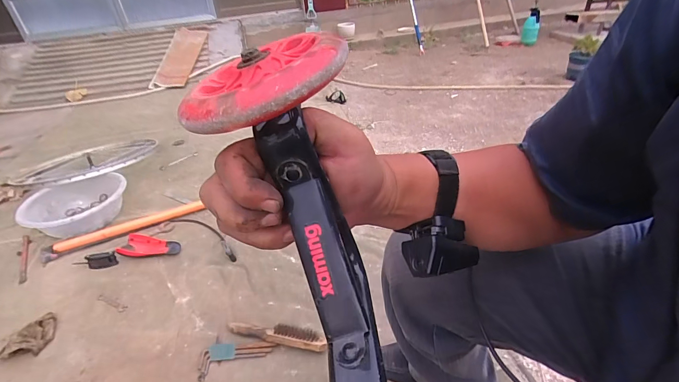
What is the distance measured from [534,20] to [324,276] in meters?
2.541

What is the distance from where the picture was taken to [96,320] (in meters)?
0.963

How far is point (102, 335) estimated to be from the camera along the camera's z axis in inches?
36.22

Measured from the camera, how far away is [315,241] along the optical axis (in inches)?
8.39

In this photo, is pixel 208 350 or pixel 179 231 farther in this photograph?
pixel 179 231

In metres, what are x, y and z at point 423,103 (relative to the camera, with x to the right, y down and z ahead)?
(0.473, -0.495, 1.964)

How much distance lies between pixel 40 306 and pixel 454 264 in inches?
48.59

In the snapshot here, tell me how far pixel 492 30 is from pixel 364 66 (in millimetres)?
950

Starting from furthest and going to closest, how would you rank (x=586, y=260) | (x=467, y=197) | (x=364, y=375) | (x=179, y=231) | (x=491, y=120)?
(x=491, y=120)
(x=179, y=231)
(x=586, y=260)
(x=467, y=197)
(x=364, y=375)

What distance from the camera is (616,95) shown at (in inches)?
8.41

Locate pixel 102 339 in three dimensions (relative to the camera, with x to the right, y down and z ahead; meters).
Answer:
(-0.607, 0.382, 0.907)

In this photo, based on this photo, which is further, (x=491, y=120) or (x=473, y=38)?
(x=473, y=38)

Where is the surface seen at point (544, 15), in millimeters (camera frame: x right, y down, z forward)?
(1296, -1106, 2194)

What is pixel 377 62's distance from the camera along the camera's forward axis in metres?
2.780

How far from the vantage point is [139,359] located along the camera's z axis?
2.791ft

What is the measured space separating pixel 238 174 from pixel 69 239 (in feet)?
4.450

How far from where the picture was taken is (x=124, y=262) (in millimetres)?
1138

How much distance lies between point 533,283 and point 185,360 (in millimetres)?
799

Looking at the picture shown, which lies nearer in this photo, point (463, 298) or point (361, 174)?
point (361, 174)

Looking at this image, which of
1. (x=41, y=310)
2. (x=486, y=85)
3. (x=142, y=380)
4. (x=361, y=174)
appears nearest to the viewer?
(x=361, y=174)

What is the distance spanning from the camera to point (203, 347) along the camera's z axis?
0.863 m

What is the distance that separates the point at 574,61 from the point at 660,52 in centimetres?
193.0

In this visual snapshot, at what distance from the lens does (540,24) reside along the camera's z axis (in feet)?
7.206
